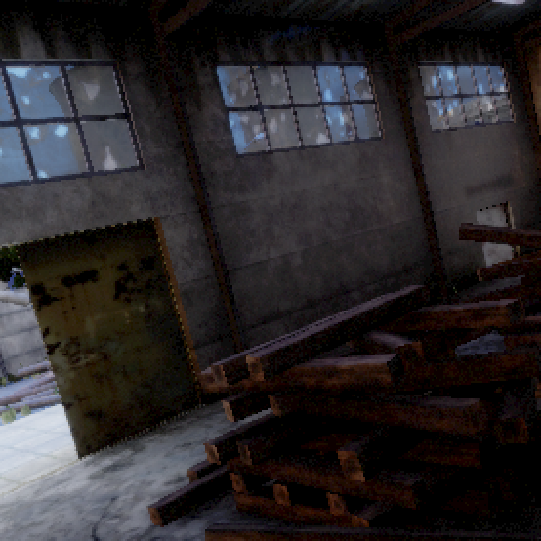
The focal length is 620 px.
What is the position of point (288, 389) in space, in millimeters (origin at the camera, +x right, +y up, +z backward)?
(165, -1249, -6355)

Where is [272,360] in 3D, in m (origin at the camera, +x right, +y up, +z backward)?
(0.00, -0.89, -6.01)

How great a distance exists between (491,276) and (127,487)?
7737 mm

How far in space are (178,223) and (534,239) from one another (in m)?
6.48

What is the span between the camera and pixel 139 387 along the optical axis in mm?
11634

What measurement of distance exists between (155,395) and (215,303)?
231 cm

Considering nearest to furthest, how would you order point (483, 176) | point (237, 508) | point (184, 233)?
point (237, 508), point (184, 233), point (483, 176)

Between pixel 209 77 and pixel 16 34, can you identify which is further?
pixel 209 77

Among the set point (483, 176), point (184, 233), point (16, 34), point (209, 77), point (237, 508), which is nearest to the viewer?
point (237, 508)

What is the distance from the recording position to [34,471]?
35.7 ft

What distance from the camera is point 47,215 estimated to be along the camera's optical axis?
10.7 meters

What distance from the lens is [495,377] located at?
630cm

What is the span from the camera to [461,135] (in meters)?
20.6

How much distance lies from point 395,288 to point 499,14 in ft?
33.2

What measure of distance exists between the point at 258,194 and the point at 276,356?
8529 millimetres

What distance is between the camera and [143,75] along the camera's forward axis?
1252 centimetres

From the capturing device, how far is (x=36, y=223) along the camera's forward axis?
10.5 metres

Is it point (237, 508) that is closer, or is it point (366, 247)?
point (237, 508)

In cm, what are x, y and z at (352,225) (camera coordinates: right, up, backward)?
(204, 106, -1633)

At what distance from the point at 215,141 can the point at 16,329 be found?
17.1 metres

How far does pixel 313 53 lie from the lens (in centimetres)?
1616

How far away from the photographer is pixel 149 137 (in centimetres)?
1239

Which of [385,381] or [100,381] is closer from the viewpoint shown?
[385,381]
